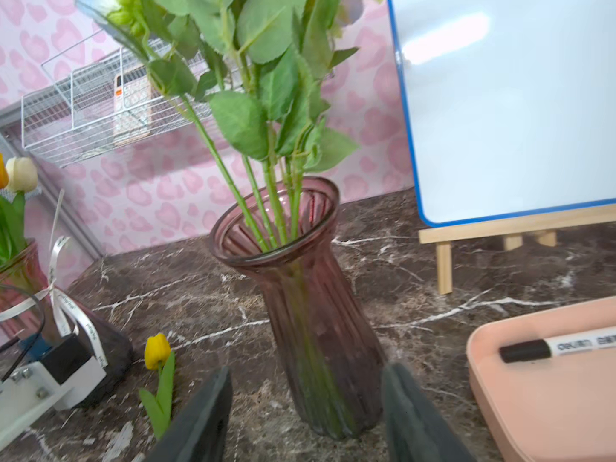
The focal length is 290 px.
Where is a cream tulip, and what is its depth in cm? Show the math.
Pixel: (21, 168)
Edge pixels: (21, 157), (22, 191)
Size in pixels = sqrt((22 - 21)^2 + (191 - 157)^2) = 34 px
Physical size ≈ 4.2 cm
Depth = focal length * physical size / size in pixels = 290 * 4.2 / 34 = 35.8 cm
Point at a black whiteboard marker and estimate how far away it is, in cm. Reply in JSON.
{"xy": [536, 350], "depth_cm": 26.4}
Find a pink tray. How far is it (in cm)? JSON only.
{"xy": [609, 412], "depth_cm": 22.3}
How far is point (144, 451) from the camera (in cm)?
32.9
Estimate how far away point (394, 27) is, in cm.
31.7
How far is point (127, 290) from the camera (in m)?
0.637
